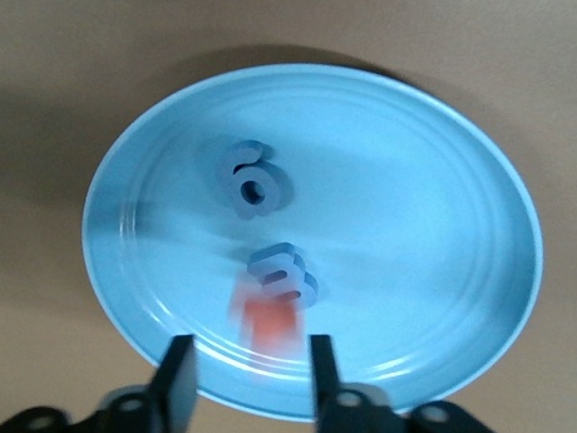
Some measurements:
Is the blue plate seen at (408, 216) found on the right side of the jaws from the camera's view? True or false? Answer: true
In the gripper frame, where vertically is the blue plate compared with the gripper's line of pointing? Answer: up by 3.9 centimeters
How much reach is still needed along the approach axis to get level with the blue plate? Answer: 5.2 centimeters
